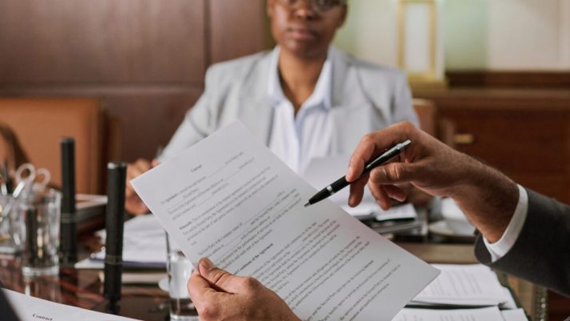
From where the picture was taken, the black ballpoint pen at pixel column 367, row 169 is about 66.7in away.
